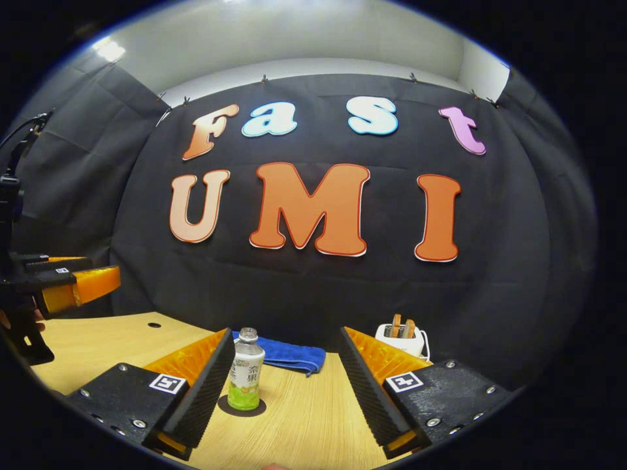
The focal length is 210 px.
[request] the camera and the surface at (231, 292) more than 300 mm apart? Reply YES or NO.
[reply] YES
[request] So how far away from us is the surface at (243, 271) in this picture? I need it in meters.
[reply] I'd estimate 0.649 m.
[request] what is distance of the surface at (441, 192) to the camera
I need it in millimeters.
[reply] 582 mm.
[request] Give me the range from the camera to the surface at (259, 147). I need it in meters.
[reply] 0.732 m, roughly.
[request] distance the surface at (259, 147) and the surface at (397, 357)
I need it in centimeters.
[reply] About 82.9 cm apart.
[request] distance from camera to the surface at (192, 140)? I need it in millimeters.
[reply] The surface at (192, 140) sits about 829 mm away.
